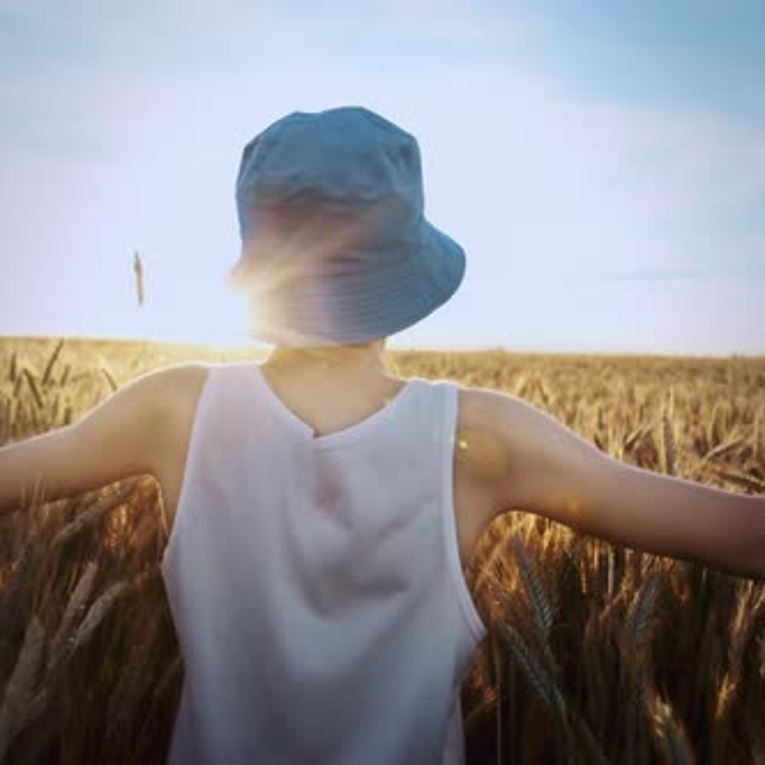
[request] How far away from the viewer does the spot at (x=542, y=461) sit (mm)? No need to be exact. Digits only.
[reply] 1104
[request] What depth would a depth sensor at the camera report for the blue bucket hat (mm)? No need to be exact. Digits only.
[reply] 1153
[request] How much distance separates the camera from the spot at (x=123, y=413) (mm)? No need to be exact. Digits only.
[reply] 1187
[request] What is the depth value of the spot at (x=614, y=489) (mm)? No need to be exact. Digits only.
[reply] 1086
